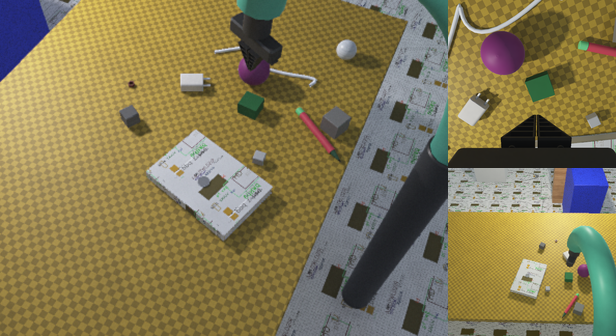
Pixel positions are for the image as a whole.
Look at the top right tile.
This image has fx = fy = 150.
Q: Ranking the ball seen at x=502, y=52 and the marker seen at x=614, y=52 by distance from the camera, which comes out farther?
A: marker
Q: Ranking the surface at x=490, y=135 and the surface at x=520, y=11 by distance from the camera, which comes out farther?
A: surface at x=490, y=135
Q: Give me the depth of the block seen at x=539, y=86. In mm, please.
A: 252
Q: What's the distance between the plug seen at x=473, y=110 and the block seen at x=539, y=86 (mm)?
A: 131
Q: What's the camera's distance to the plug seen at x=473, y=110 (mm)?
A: 280
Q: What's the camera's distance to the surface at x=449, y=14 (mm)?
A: 255
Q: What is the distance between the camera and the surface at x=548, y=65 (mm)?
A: 269
